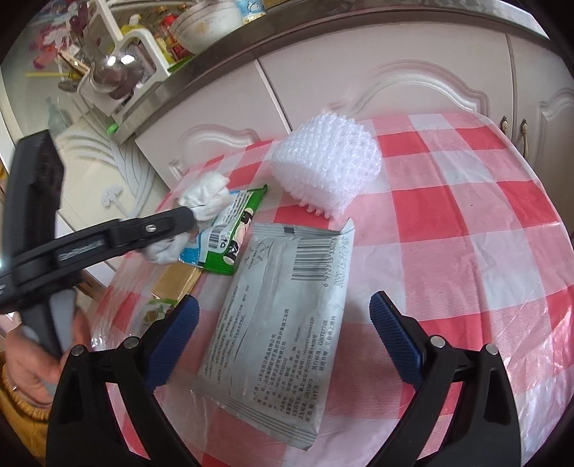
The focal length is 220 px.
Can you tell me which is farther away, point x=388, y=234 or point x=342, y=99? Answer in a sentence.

Point x=342, y=99 sits farther back.

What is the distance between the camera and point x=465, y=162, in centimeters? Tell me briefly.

Around 15.5 centimetres.

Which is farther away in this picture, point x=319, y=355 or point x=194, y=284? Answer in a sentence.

Point x=194, y=284 is the more distant one.

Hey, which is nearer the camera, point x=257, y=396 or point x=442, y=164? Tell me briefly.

Point x=257, y=396, I think.

